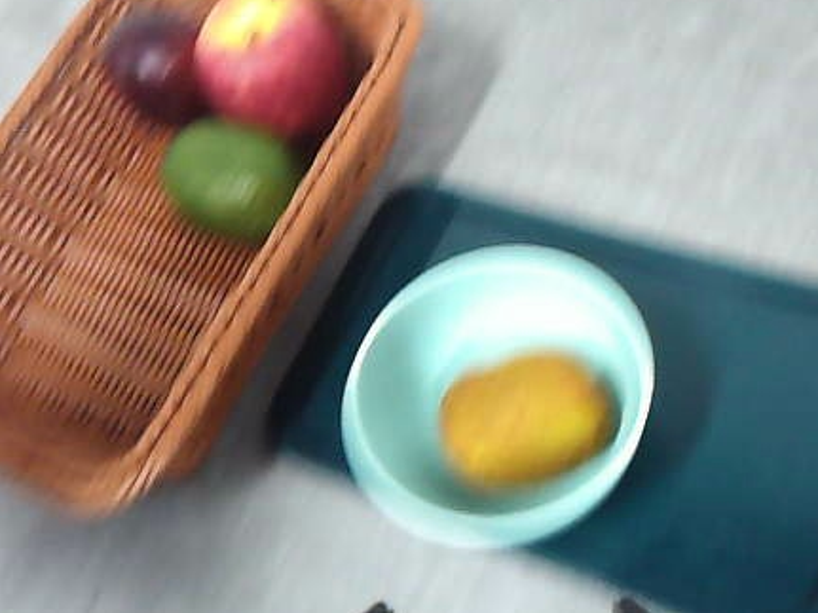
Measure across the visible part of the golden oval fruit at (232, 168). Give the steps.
Physical size: about 5.3 cm
Opposite edges: (203, 227), (253, 127)
Apparent size = sqrt((253 - 203)^2 + (227 - 127)^2) = 112 px
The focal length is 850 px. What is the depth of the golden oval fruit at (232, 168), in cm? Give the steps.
Distance = focal length * physical size / apparent size = 850 * 5.3 / 112 = 40.2 cm
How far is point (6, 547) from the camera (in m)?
0.42
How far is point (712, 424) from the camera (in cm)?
36.5
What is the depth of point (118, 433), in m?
0.42
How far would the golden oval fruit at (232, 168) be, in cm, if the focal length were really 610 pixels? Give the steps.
Distance = focal length * physical size / apparent size = 610 * 5.3 / 112 = 28.9 cm
